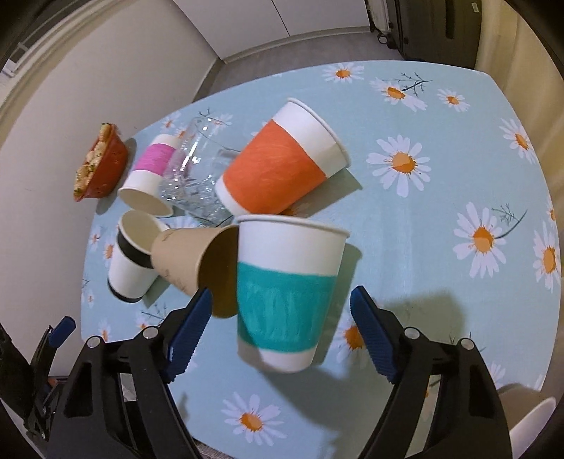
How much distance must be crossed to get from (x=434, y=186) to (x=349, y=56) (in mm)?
1091

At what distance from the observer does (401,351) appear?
62 millimetres

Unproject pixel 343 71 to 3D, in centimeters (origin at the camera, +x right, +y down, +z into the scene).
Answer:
(8.4, -21.3, 21.3)

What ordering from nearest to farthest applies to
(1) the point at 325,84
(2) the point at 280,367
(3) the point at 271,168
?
1. (2) the point at 280,367
2. (3) the point at 271,168
3. (1) the point at 325,84

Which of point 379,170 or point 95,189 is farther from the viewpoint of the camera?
point 95,189

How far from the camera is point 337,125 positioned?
0.20 meters

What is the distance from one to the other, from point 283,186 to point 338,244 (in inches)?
2.26

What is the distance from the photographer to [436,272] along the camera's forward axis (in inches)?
5.19

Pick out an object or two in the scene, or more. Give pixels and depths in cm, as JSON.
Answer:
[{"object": "teal cup", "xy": [286, 293], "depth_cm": 11.0}, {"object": "tipped brown cup", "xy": [190, 261], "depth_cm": 13.4}]

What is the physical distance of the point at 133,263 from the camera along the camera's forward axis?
17.9 cm

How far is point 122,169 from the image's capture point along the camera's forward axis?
35.1 centimetres

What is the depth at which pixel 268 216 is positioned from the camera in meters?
0.11

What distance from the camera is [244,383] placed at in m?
0.16

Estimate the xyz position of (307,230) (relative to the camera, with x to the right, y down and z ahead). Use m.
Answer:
(0.015, -0.003, 0.109)

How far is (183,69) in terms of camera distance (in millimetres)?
866

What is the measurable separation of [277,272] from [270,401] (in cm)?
13.4

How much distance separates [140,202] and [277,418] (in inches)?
10.62
